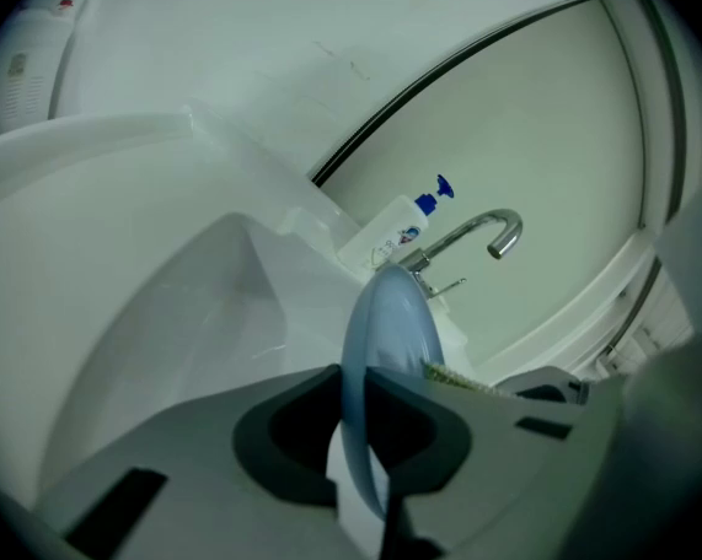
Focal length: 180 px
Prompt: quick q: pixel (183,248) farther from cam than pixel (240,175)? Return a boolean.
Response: False

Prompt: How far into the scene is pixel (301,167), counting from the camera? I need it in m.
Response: Approx. 0.284m

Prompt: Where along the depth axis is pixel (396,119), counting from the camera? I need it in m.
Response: Approx. 0.347m

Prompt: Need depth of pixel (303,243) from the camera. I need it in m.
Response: Approx. 0.255m

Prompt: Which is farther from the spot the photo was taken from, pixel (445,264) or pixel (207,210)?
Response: Pixel (445,264)

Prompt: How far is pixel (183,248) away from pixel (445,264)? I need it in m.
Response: Approx. 0.663m

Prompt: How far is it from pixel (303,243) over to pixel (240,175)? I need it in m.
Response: Approx. 0.156m

